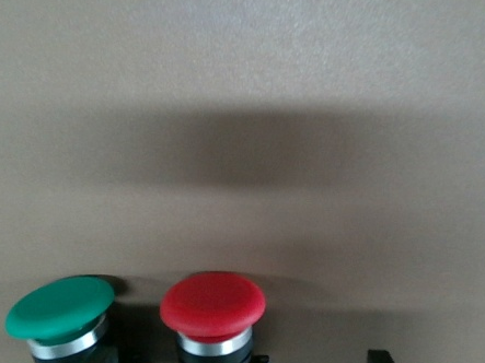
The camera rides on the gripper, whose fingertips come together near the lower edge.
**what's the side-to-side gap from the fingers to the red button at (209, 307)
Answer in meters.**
0.013 m to the left or so.

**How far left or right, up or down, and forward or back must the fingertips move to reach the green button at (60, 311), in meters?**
0.068 m to the left, 0.022 m up and 0.006 m back, gripper frame.

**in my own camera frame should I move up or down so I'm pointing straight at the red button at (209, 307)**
That's a move up.

